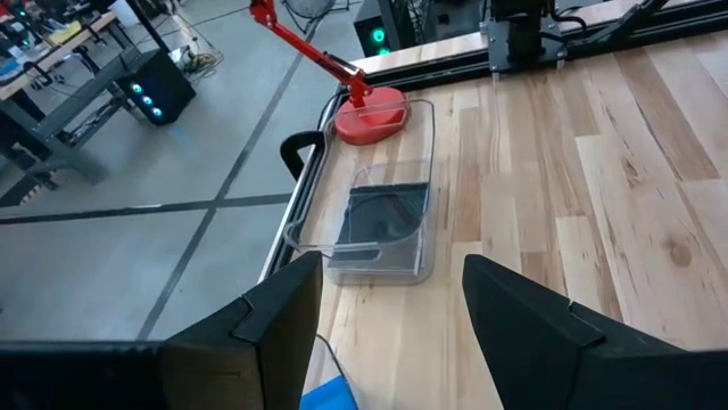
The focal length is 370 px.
What's the straight-line gap from fingertip to the black jewel case @ (382, 215) in cm? Leave out the unit. -> 42.3
